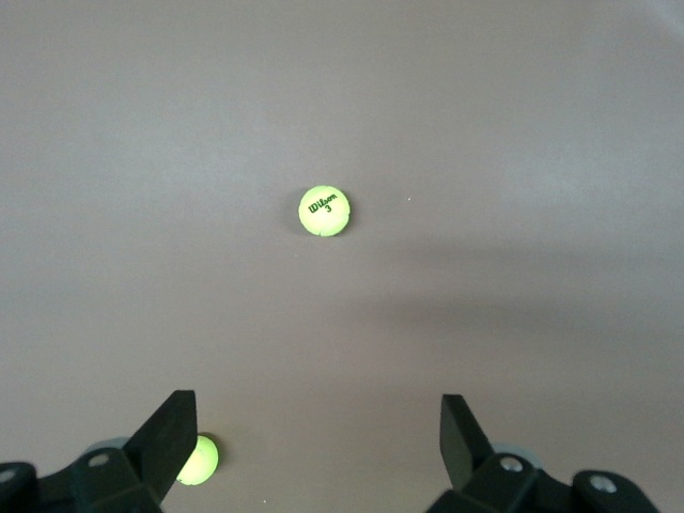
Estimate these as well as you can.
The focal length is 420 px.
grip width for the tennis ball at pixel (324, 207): 66 mm.
